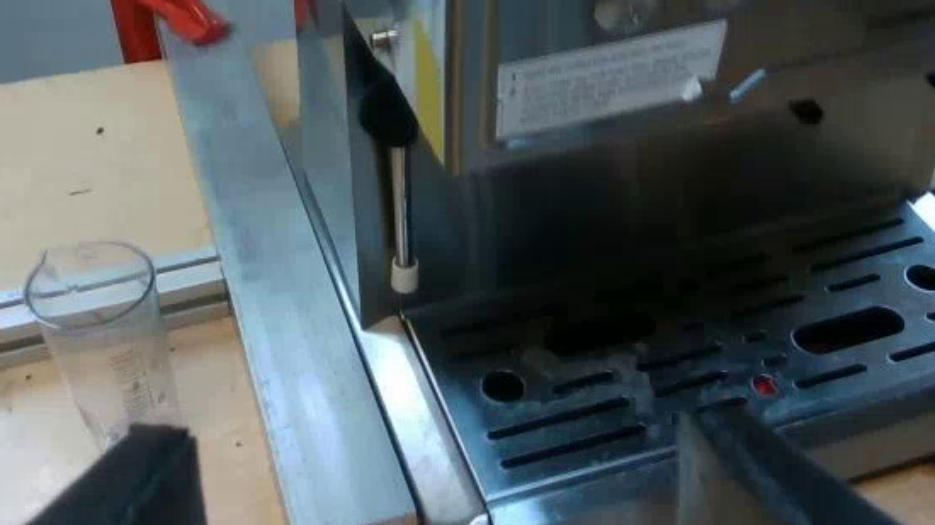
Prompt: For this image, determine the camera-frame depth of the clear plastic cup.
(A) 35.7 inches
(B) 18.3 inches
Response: (B)

